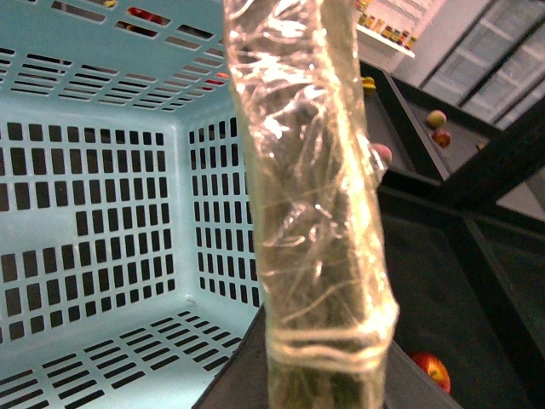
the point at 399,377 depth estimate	6.8 cm
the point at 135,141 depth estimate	32.6 cm
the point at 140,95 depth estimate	27.3 cm
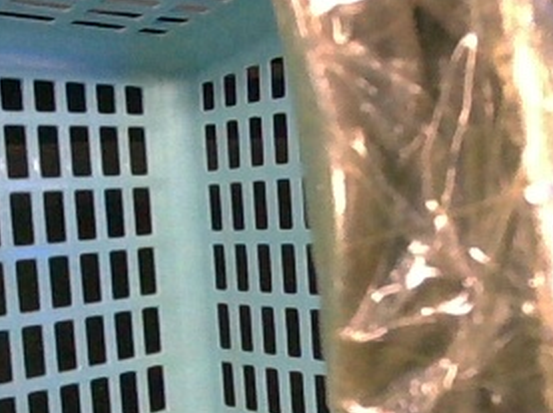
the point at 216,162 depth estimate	35.6 cm
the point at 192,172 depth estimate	36.5 cm
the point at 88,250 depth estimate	34.9 cm
